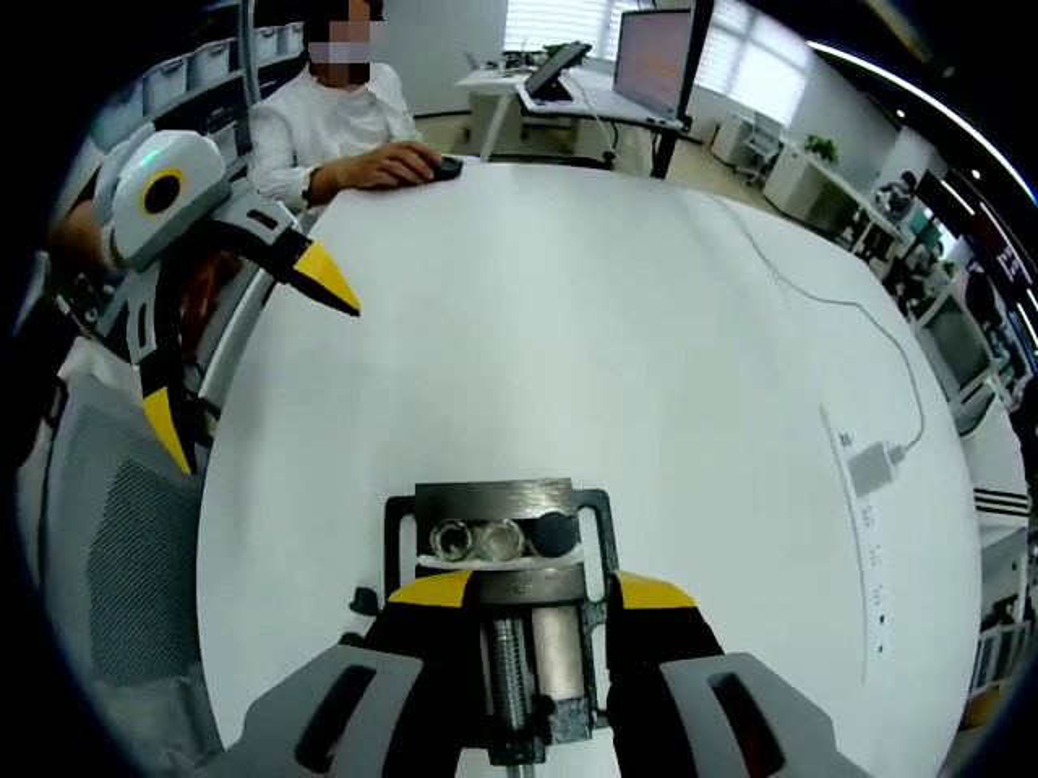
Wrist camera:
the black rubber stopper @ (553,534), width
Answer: 2.0 cm.
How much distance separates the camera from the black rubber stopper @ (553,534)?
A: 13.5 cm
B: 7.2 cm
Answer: A: 13.5 cm
